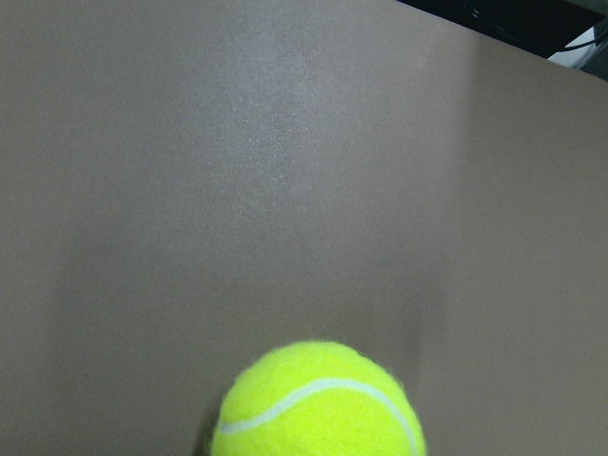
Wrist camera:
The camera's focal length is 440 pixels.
Input: Give the pixel coordinates of a fuzzy yellow-green ball.
Output: <318, 404>
Input: Can you tell how far the spot at pixel <245, 21> is from the camera? (in inches) Answer in a sentence.
Output: Measured from the camera, the spot at pixel <245, 21> is 8.2 inches away.
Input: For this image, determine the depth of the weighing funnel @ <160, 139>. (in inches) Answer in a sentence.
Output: I don't see the weighing funnel anywhere in the frame.
